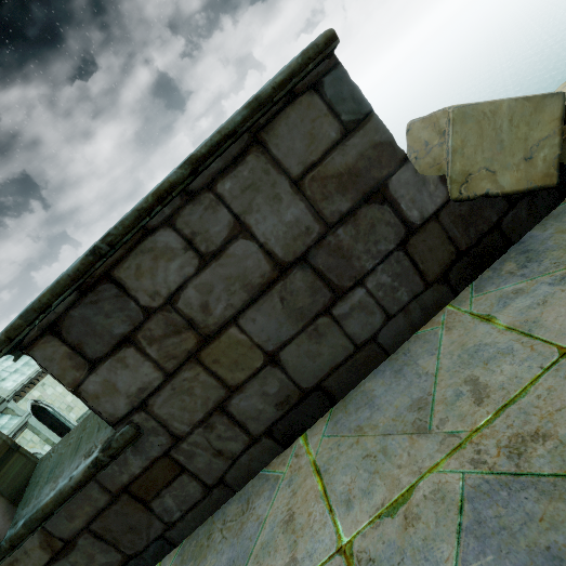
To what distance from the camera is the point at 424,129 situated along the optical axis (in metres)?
2.22

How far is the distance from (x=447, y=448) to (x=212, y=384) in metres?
1.21

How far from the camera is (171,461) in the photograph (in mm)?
2020

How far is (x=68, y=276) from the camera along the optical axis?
170cm

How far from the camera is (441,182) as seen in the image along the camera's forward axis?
2.05 m

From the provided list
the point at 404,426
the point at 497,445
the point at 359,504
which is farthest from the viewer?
the point at 404,426

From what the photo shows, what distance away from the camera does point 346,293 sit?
2.05m

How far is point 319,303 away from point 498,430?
100cm

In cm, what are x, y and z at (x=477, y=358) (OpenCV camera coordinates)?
(93, 37, 173)

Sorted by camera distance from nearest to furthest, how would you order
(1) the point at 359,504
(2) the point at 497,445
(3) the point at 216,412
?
(2) the point at 497,445
(1) the point at 359,504
(3) the point at 216,412

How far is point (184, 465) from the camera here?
204cm

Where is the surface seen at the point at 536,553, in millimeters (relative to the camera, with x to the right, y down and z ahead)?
(735, 791, 1050)

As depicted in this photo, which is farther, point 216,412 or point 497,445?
point 216,412

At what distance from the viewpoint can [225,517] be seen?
203 centimetres

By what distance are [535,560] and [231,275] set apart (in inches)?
62.1

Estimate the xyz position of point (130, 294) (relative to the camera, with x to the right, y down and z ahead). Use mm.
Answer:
(-823, 64, 1808)

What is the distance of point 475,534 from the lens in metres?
1.18

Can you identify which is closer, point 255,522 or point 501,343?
point 501,343

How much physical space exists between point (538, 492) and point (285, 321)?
1258 mm

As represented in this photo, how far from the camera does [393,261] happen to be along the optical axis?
2075mm

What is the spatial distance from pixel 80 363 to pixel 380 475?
162 cm

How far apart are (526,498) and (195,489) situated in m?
1.71

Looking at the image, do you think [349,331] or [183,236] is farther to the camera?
[349,331]
